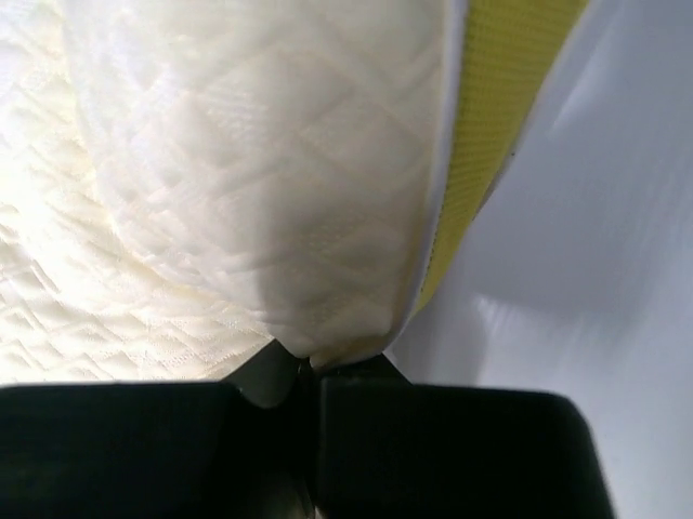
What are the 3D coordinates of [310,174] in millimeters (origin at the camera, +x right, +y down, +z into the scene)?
(-8, -20, 94)

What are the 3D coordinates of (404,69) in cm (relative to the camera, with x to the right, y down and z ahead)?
(1.2, -4.1, 8.9)

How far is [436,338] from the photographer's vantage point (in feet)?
0.543

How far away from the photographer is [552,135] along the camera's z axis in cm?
12.1

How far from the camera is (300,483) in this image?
0.226 feet

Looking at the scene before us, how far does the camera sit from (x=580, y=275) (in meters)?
0.132

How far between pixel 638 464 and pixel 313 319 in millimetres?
131

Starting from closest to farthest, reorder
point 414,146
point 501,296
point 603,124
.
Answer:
1. point 414,146
2. point 603,124
3. point 501,296

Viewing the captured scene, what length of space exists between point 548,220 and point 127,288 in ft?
0.464

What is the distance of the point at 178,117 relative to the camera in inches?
4.10

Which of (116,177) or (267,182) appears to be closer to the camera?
(267,182)

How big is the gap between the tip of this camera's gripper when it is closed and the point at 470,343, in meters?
0.055

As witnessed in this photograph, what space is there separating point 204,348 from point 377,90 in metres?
0.099

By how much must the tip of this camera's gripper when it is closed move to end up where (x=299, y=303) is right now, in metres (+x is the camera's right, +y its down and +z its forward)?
(-0.005, -0.007, -0.049)

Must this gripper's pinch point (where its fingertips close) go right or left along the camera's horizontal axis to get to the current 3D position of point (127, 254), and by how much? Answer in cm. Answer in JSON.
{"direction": "left", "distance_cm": 6.9}

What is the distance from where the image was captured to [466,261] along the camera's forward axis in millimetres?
148

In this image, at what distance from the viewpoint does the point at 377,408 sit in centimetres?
3.2

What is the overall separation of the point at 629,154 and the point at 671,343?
0.194ft

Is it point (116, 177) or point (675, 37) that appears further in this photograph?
point (116, 177)

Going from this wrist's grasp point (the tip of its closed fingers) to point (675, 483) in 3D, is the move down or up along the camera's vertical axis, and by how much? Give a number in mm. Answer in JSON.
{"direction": "down", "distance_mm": 58}

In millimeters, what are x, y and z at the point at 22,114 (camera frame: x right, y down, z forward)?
(-117, -54, 151)

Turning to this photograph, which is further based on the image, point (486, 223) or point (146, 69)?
point (486, 223)

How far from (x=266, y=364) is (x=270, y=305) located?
0.061ft

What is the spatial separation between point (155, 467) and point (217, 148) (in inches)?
3.32

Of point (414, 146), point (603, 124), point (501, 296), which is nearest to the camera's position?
point (414, 146)

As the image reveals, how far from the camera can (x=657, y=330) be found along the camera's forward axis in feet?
0.417

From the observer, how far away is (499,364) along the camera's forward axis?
15.7cm
